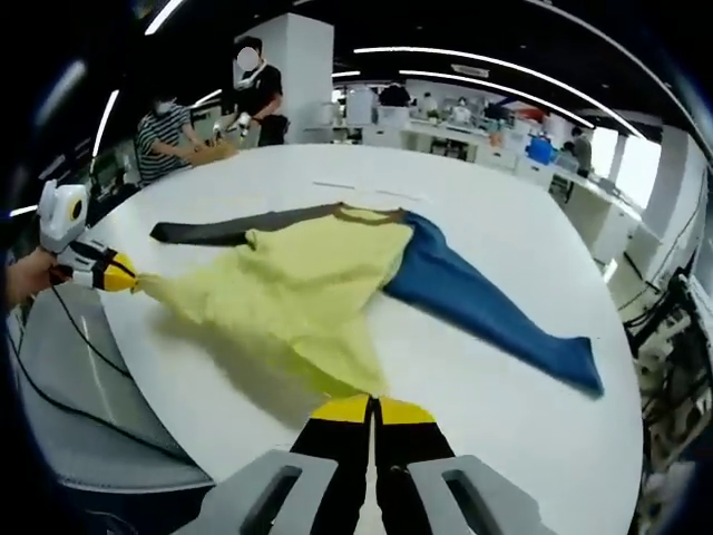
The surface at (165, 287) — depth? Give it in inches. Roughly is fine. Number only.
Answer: 8
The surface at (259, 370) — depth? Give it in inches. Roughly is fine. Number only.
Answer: 8
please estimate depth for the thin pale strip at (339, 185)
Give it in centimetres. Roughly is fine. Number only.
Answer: 56
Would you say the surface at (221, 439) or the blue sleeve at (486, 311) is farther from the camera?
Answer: blue sleeve at (486, 311)
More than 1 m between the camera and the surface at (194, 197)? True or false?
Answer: False
